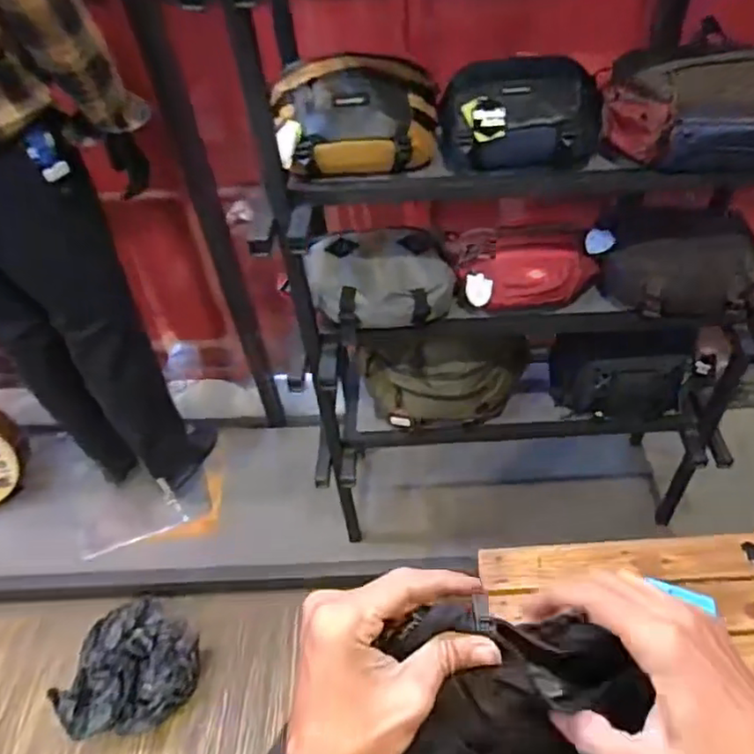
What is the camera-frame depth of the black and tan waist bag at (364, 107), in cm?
91.4
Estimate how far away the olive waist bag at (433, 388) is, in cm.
128.2
